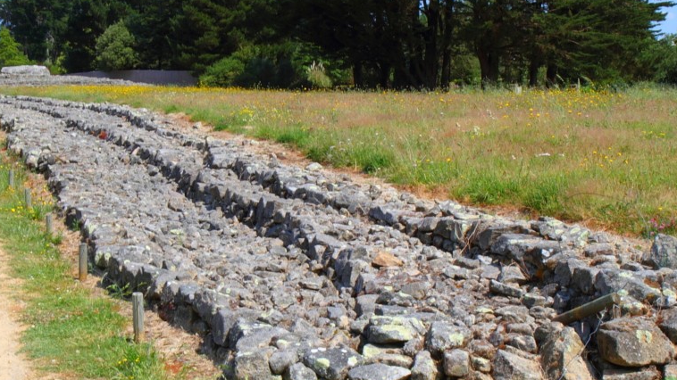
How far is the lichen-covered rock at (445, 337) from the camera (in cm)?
513.3
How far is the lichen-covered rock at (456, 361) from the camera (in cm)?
492.2
